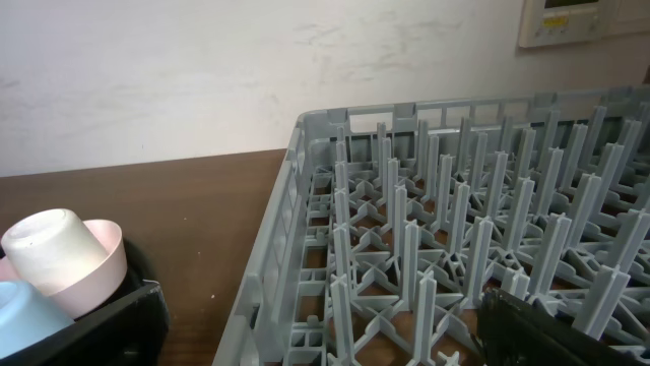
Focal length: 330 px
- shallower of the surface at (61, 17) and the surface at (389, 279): surface at (389, 279)
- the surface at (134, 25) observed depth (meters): 0.53
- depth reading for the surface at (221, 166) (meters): 0.60
